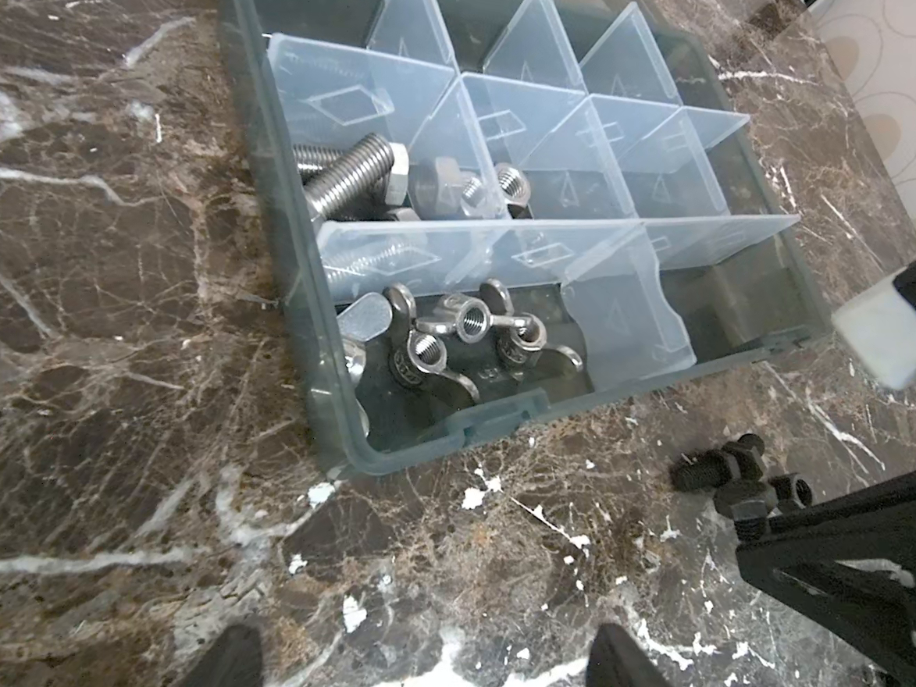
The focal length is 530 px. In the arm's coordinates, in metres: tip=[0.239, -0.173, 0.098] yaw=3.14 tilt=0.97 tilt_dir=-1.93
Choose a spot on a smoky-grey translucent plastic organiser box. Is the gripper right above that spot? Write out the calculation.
Smoky-grey translucent plastic organiser box: pixel (529, 87)
Spot straight below the gripper: (295, 634)
Error right in the image ≈ 0.066 m
Error up in the image ≈ 0.195 m
Image right, in the arm's axes = (cos(yaw), sin(yaw)) = (cos(3.14), sin(3.14)) = (-1.000, 0.002)
Image up, in the arm's axes = (-sin(yaw), cos(yaw)) = (-0.002, -1.000)
Move = error right · image right + error up · image up = 0.066 · (-1.000, 0.002) + 0.195 · (-0.002, -1.000) = (-0.066, -0.195) m
Target = tip + move = (0.239, -0.173) + (-0.066, -0.195) = (0.173, -0.368) m
Length of the move = √((-0.066)² + (-0.195)²) = 0.206 m
Lined up (within 0.02 m)? 0.206 ≥ 0.02, so no
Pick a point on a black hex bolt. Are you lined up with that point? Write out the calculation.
Black hex bolt: pixel (727, 464)
Spot straight below the gripper: (295, 634)
Error right in the image ≈ 0.209 m
Error up in the image ≈ 0.067 m
Image right, in the arm's axes = (cos(yaw), sin(yaw)) = (cos(3.14), sin(3.14)) = (-1.000, 0.002)
Image up, in the arm's axes = (-sin(yaw), cos(yaw)) = (-0.002, -1.000)
Move = error right · image right + error up · image up = 0.209 · (-1.000, 0.002) + 0.067 · (-0.002, -1.000) = (-0.209, -0.067) m
Target = tip + move = (0.239, -0.173) + (-0.209, -0.067) = (0.030, -0.240) m
Length of the move = √((-0.209)² + (-0.067)²) = 0.219 m
Lined up (within 0.02 m)? 0.219 ≥ 0.02, so no
